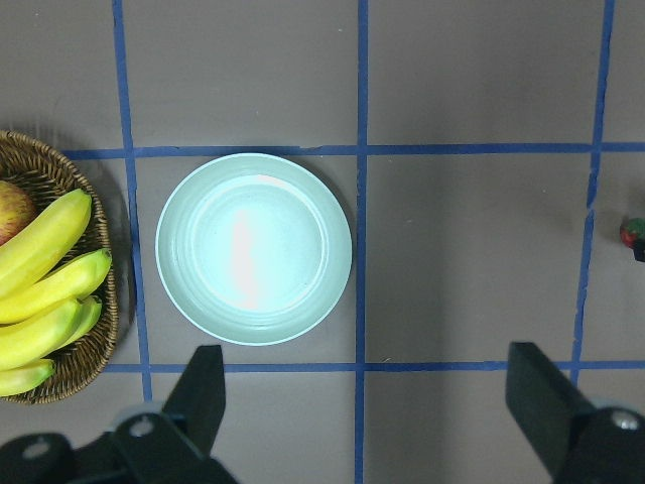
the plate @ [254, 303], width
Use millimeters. Looks like 199 mm.
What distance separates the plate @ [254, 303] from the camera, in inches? Maybe 19.9 in.
